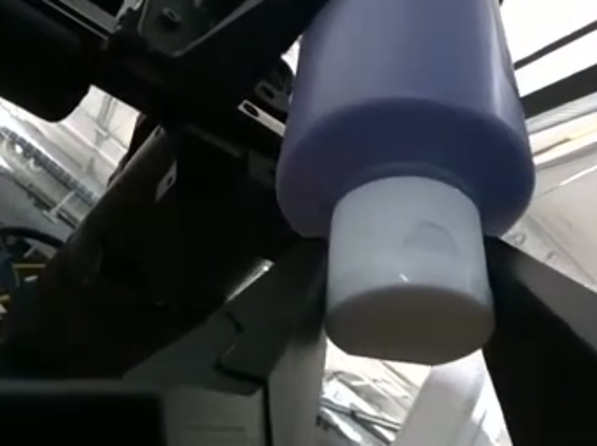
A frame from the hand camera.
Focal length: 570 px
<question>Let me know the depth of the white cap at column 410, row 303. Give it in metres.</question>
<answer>About 0.085m</answer>
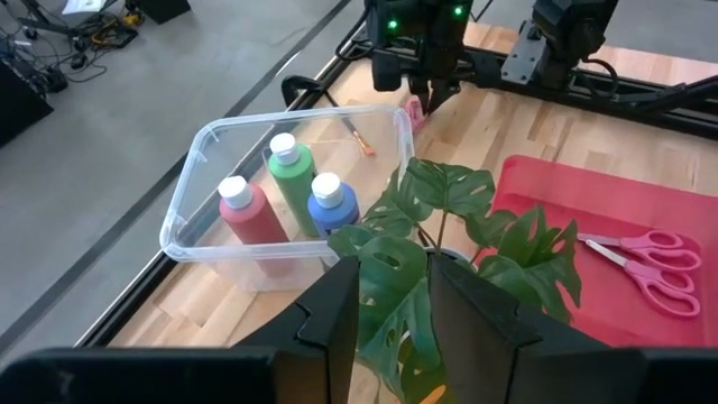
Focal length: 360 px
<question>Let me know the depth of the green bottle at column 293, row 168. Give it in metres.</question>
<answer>About 0.396m</answer>
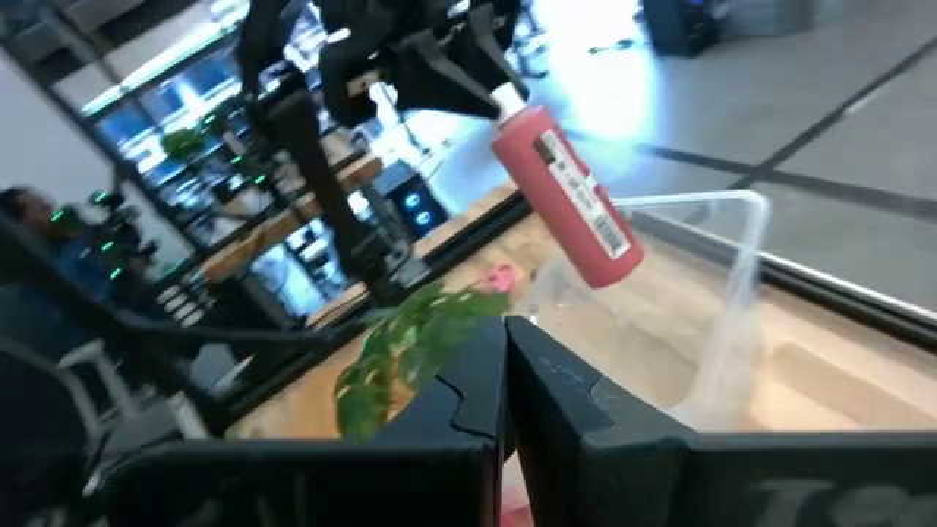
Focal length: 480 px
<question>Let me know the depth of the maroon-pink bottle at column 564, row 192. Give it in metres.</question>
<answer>About 0.331m</answer>
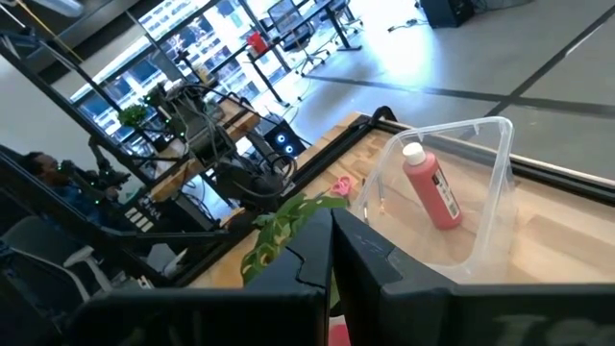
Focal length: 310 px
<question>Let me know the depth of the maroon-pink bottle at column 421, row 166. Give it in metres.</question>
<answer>About 0.455m</answer>
